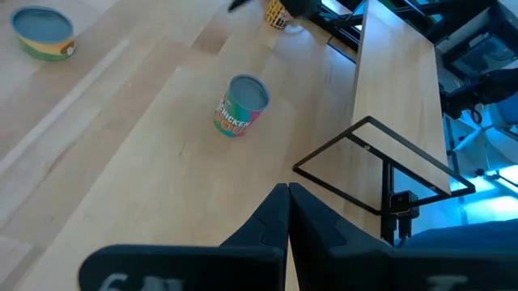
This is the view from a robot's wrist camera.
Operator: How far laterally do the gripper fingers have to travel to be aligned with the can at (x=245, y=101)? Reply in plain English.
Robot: The left/right gap between the gripper fingers and the can at (x=245, y=101) measures 3.4 cm to the left.
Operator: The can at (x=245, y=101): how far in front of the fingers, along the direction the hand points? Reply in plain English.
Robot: Depth-wise, along the approach, the can at (x=245, y=101) lies in front of the fingers by 28.7 cm.
